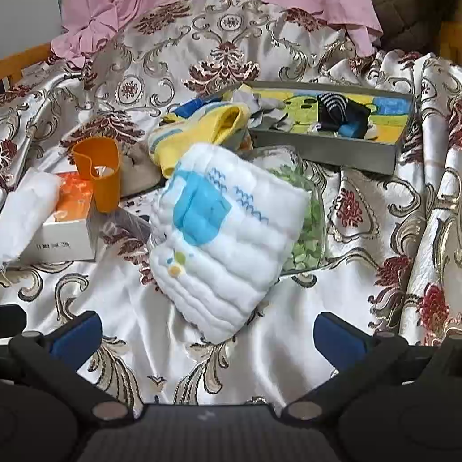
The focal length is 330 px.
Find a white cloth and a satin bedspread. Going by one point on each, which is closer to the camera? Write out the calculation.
White cloth: at (227, 223), depth ~ 20.1 cm
Satin bedspread: at (441, 247), depth ~ 17.8 cm
Depths: 17.8 < 20.1
Closer to the camera: satin bedspread
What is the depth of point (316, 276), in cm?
24.2
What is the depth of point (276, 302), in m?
0.23
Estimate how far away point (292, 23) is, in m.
0.62
